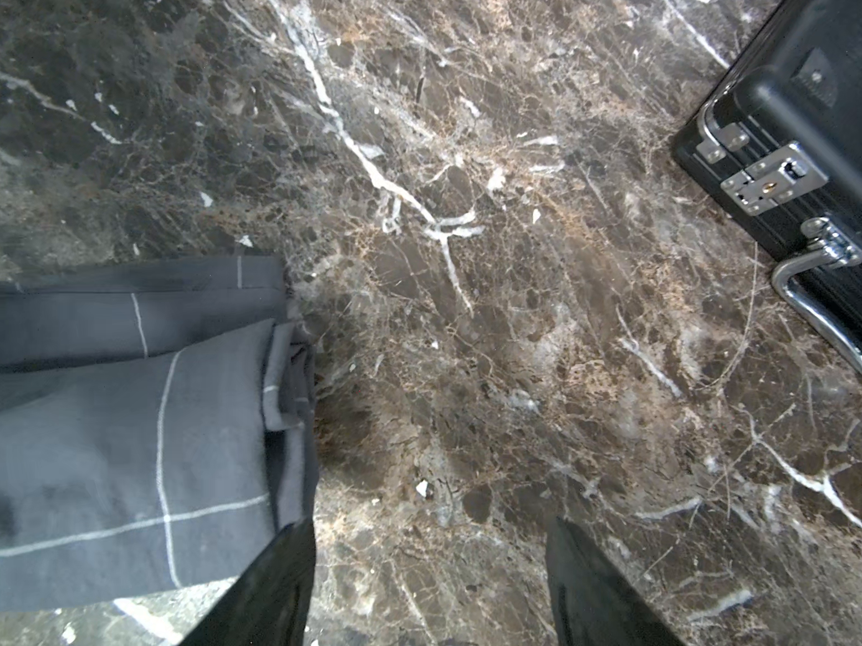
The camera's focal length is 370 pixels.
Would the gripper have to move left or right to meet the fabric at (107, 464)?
left
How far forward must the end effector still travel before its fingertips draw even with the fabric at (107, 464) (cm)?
3
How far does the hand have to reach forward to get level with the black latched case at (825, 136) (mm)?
146
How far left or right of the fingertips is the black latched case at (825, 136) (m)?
right by 0.20
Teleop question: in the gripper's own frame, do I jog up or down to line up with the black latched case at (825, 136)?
up
